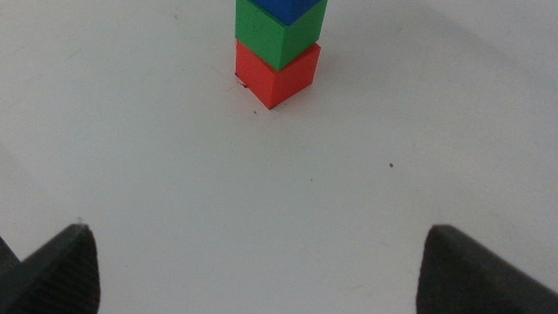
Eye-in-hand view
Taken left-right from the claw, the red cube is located 3.1cm to the right.
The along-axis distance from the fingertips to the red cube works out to 31.2cm.
